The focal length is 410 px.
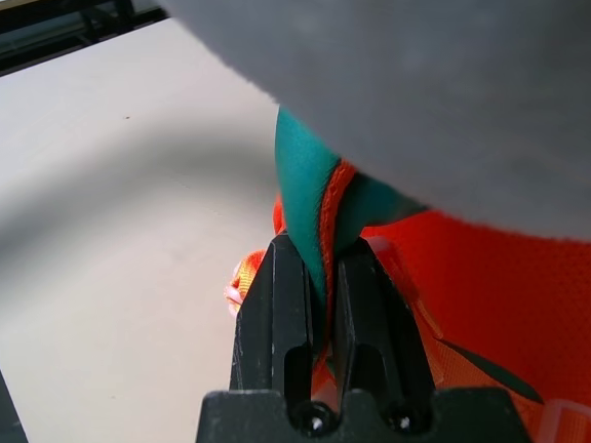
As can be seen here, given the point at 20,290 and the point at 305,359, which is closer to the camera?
the point at 305,359

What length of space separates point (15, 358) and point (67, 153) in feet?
0.840

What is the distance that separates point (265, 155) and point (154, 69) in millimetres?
292

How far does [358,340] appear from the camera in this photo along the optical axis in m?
0.081

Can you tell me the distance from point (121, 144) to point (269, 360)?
44.0 cm

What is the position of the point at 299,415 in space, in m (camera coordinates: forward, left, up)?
(0.064, -0.001, -0.030)

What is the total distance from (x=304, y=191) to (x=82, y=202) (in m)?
0.363

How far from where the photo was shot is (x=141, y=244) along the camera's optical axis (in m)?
0.346

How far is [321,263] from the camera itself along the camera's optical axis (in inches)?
3.89

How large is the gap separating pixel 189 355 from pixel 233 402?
22.5 cm

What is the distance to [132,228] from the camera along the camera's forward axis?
360mm

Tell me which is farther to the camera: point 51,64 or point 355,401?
point 51,64

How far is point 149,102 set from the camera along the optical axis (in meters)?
0.525

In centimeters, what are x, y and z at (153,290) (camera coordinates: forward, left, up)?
(31.0, 10.9, -5.3)

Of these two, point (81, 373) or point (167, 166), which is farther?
point (167, 166)

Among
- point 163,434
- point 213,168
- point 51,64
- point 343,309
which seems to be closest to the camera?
point 343,309

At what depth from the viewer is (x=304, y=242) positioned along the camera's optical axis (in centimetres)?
9.9

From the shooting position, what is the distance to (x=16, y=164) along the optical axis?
439mm

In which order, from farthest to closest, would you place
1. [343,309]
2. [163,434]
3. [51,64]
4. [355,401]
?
[51,64] → [163,434] → [343,309] → [355,401]

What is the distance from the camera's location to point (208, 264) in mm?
326

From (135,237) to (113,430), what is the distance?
16.1cm

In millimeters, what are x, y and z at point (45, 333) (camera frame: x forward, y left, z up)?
(287, 180, -81)

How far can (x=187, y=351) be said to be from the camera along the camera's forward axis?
273mm
